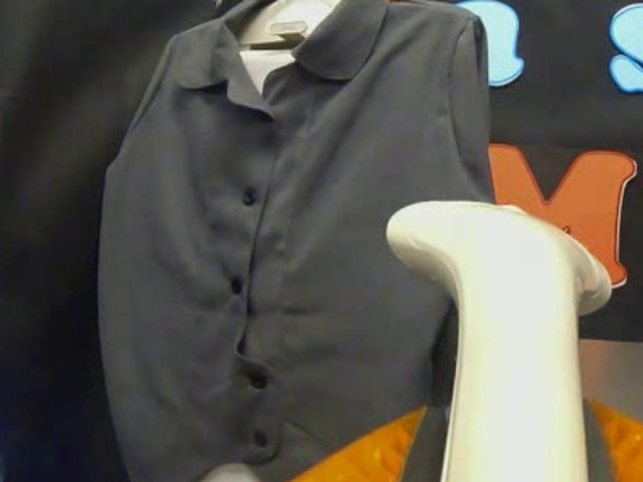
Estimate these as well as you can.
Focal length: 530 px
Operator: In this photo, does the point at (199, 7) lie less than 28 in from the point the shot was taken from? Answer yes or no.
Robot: No
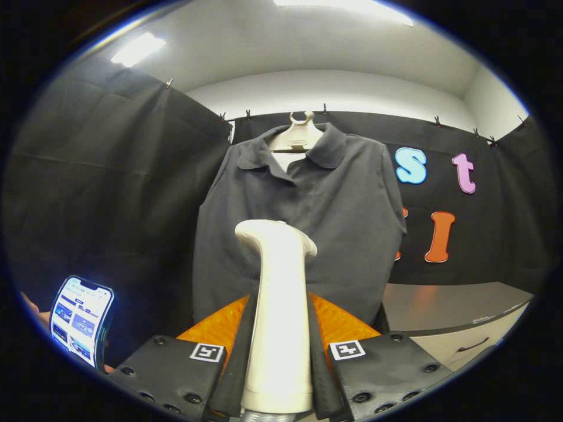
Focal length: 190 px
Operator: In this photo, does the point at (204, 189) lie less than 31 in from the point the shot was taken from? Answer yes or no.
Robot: No
